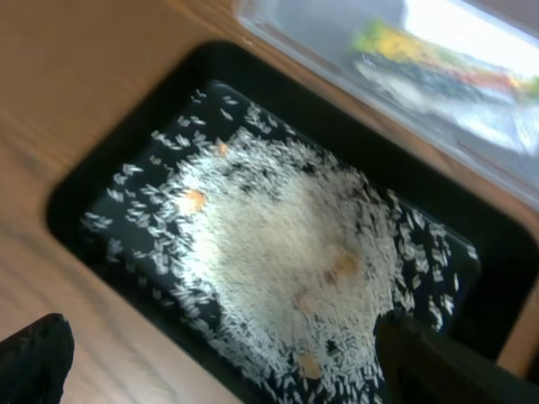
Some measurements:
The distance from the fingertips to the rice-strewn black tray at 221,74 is 25 cm.
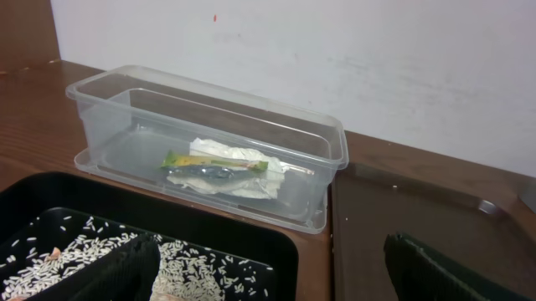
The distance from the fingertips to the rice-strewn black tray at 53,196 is 29 cm.
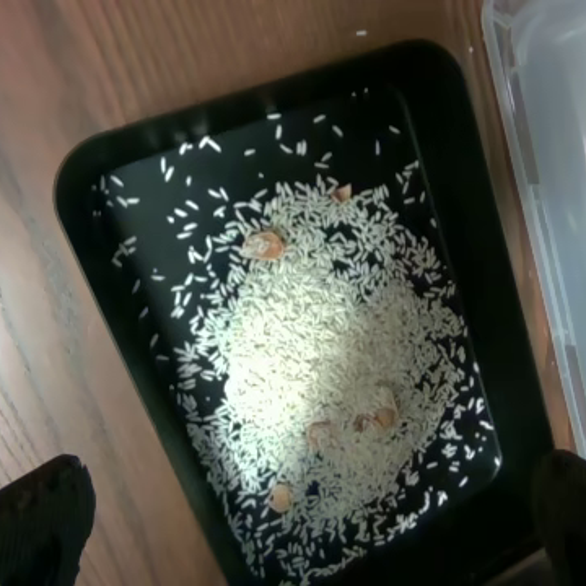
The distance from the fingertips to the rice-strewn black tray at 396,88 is 23 cm.
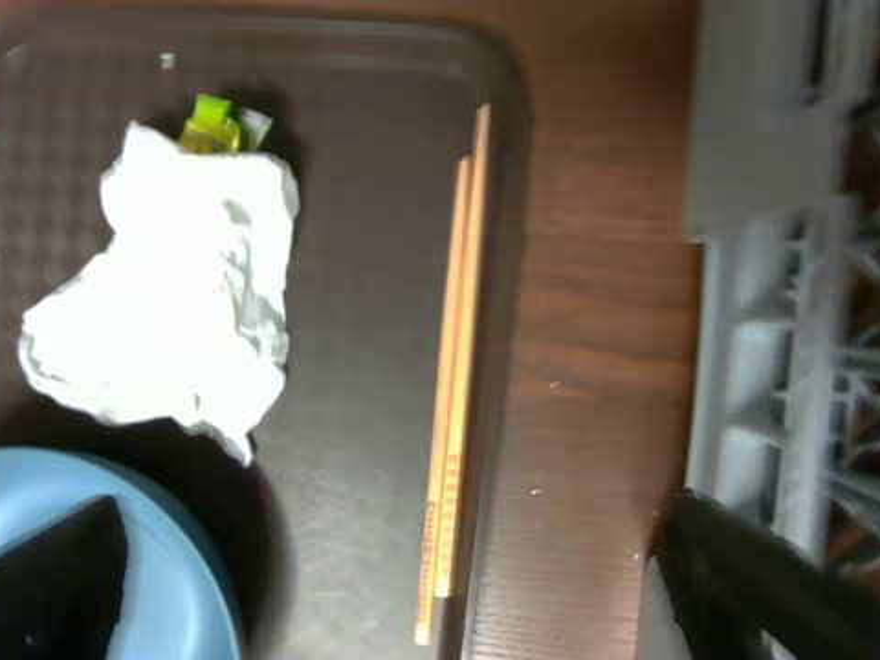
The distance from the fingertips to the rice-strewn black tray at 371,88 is 25 cm.
